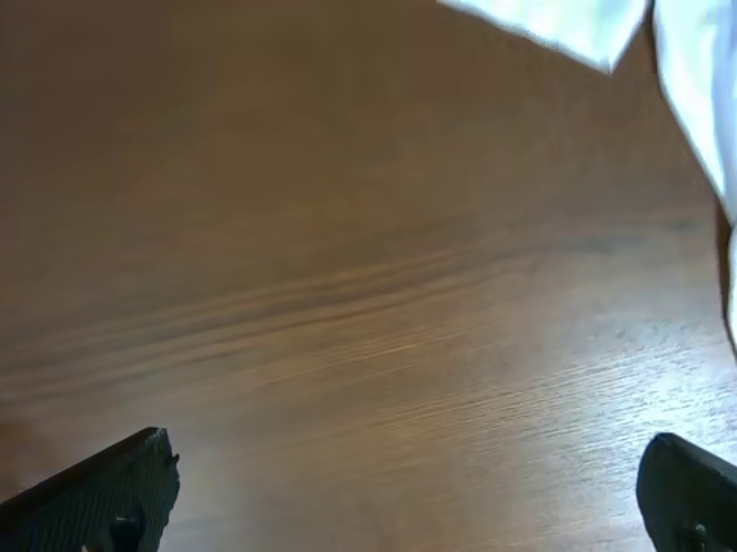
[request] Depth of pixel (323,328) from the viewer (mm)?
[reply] 307
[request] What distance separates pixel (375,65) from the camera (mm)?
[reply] 277
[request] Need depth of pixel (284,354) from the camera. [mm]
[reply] 312
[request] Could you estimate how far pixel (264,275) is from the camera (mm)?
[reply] 304
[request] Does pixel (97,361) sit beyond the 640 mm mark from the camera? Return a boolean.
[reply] False
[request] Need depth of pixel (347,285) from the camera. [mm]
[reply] 300
